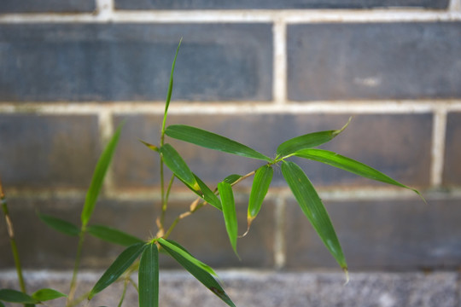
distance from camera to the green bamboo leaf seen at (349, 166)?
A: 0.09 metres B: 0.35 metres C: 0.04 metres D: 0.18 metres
B
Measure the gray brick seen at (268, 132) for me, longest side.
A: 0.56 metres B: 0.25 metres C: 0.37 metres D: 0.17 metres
B
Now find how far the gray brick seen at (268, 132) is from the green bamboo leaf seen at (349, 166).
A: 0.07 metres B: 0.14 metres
B
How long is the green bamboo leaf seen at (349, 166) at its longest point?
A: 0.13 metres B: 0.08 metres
B
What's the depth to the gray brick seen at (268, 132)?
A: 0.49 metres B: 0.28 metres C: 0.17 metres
A
